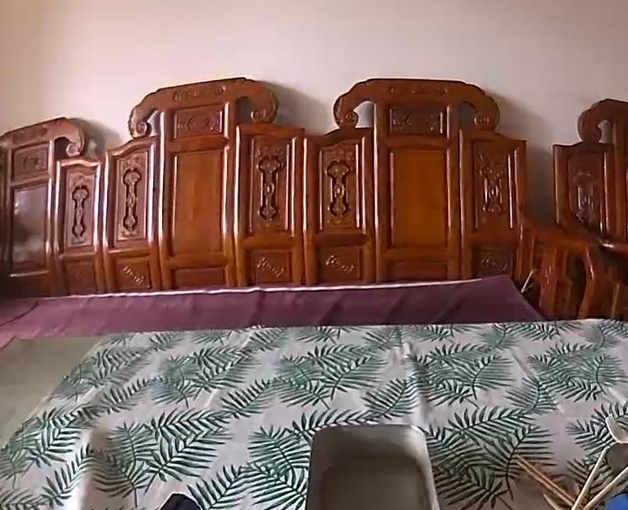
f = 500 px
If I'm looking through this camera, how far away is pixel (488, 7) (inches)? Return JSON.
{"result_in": 57.4}

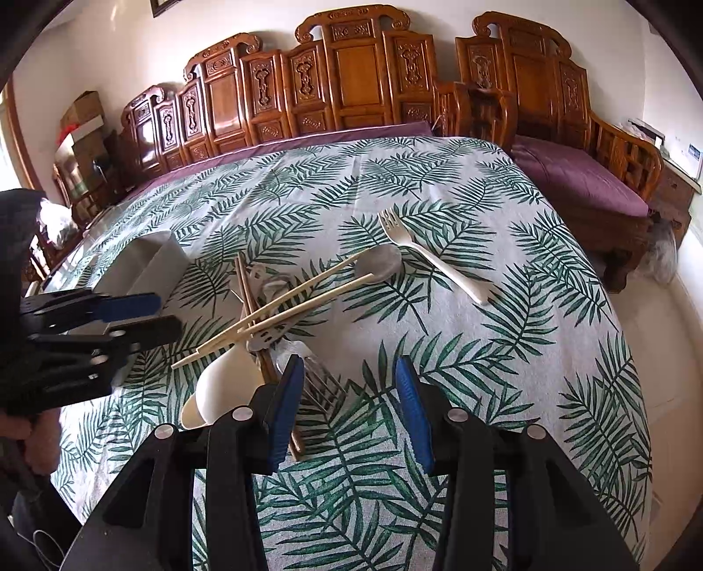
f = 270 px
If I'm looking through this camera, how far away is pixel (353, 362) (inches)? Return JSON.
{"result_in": 7.9}

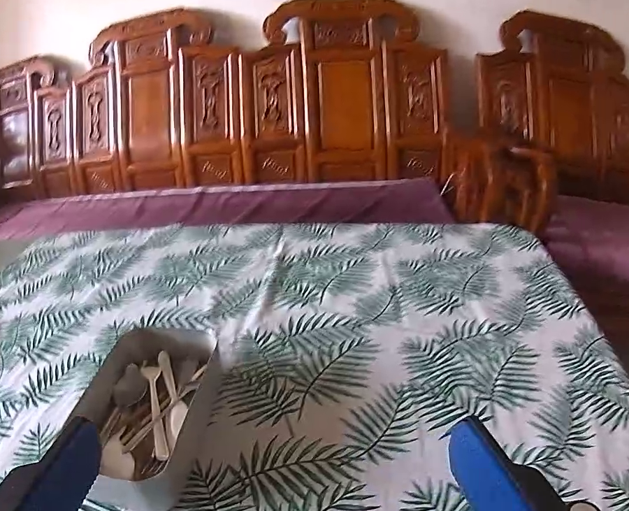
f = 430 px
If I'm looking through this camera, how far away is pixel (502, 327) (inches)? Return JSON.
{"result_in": 21.2}

